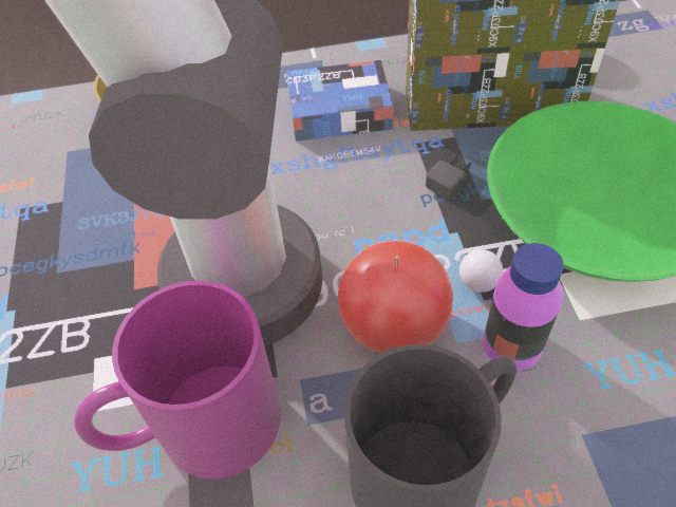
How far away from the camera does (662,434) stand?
0.446m

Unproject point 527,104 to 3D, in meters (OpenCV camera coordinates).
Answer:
(0.170, -0.134, 0.608)

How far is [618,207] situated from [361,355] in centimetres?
25.0

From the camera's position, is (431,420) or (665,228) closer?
(431,420)

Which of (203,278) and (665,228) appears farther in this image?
(665,228)

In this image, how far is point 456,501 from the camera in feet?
1.158

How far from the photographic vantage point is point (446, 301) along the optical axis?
453 millimetres

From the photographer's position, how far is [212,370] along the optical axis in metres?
0.485

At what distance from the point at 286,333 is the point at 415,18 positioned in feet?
0.885

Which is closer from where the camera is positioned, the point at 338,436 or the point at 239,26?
the point at 239,26

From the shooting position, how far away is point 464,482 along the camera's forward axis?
33.1 cm

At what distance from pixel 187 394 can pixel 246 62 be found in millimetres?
238

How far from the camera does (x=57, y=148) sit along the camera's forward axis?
0.640m

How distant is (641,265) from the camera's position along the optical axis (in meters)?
0.516

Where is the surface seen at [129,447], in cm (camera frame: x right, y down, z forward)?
(-13.2, 12.2, 42.8)

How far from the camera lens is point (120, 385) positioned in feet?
1.216

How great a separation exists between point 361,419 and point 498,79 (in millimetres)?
330
